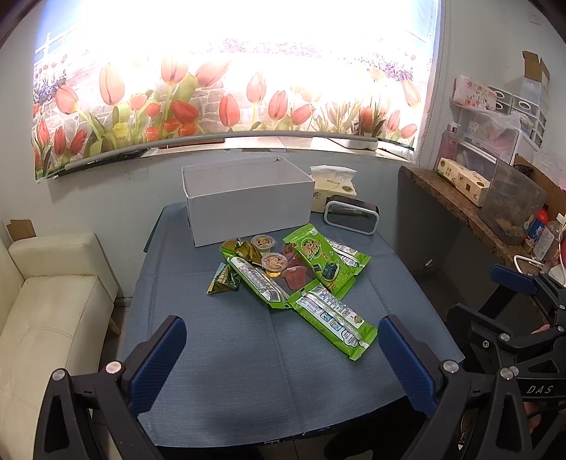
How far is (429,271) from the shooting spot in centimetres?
132.9

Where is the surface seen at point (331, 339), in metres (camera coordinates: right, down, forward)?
(0.074, 0.165, 0.320)

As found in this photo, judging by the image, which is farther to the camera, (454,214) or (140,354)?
(454,214)

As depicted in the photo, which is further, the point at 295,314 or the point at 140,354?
the point at 295,314

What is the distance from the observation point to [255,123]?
2.129ft

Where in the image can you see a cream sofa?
(50, 321)

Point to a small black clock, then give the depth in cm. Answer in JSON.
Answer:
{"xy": [350, 215], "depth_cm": 56.5}

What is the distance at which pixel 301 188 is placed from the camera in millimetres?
519

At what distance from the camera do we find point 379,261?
49.5cm

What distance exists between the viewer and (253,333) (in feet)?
1.080

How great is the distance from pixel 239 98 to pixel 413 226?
972 millimetres

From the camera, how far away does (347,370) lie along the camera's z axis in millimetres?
285

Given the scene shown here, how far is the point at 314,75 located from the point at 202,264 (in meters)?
0.620

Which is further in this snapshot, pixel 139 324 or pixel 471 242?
pixel 471 242

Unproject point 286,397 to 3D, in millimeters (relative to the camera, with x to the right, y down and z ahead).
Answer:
(4, 220, 250)

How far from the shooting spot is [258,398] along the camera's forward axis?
0.245 meters

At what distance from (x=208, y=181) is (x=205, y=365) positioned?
482 millimetres

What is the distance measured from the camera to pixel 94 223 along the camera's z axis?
26.97 inches

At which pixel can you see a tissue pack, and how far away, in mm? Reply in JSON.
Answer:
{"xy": [333, 187], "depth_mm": 612}

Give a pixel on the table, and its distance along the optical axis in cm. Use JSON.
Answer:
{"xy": [228, 351], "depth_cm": 29.9}

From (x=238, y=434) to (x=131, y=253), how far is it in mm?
845

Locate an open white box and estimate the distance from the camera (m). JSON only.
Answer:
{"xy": [247, 200], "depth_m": 0.476}

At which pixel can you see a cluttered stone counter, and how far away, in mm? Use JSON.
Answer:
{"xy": [474, 210], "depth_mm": 566}
